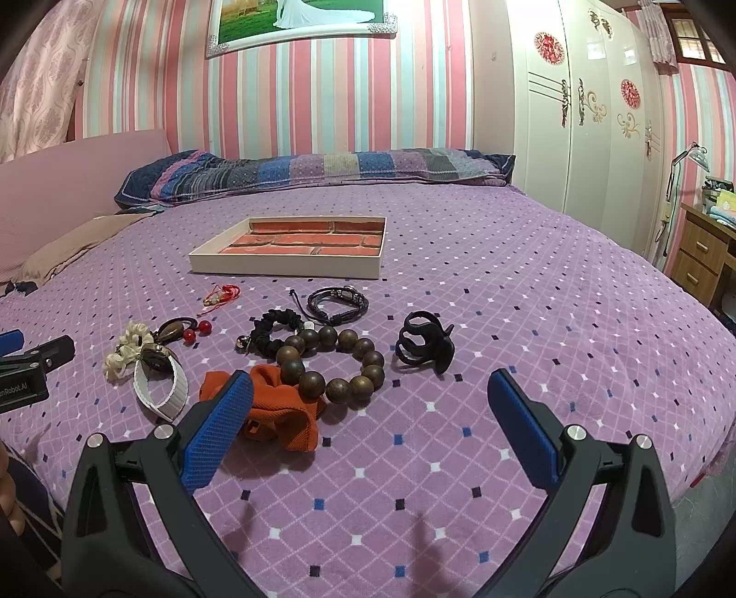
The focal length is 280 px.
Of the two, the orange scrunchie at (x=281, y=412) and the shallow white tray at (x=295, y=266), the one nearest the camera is the orange scrunchie.
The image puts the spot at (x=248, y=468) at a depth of 163 millimetres.
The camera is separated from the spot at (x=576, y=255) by 480 millimetres.
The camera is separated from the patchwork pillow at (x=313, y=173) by 1218 millimetres.
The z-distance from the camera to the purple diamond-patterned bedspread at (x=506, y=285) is 365 millimetres.
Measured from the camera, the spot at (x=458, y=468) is 165 millimetres away.
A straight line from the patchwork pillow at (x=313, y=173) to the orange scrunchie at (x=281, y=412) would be 1253 millimetres long.
